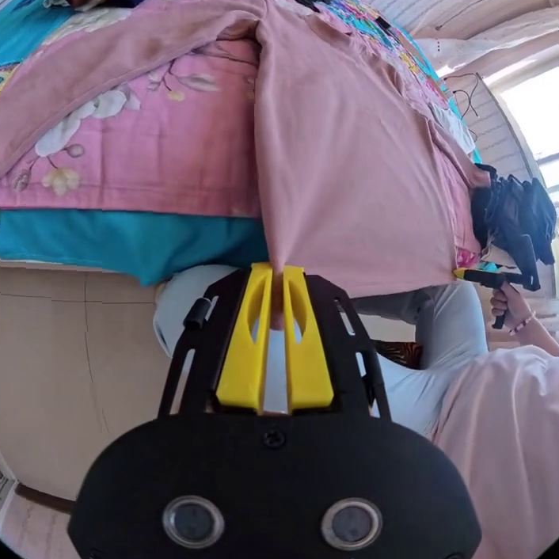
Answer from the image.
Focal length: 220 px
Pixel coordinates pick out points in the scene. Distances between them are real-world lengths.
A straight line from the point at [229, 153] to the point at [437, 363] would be 0.594 meters long.
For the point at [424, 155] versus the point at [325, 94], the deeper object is the point at [424, 155].
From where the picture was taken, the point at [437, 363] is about 0.430 meters away.
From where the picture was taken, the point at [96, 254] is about 0.222 meters away.
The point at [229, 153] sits 0.240 meters from the camera.
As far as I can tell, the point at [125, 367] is 0.656 meters from the camera.
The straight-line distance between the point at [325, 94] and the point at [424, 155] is 0.332 meters.
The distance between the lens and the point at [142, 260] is 0.235 meters.
